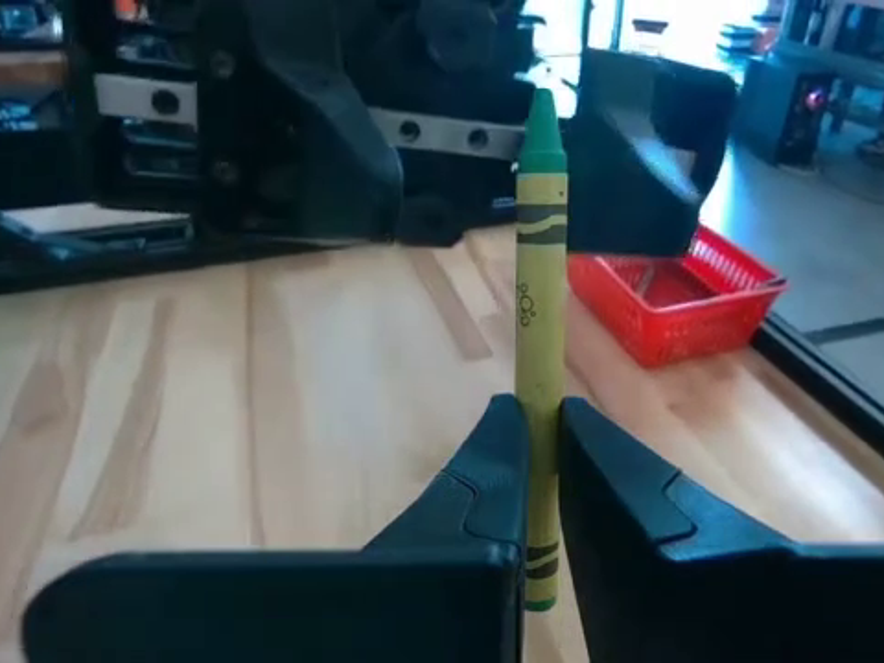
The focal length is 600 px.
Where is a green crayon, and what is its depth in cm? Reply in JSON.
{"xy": [538, 277], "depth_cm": 9.6}
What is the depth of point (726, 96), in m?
0.190
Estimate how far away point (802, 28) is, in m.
3.317
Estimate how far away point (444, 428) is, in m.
0.371
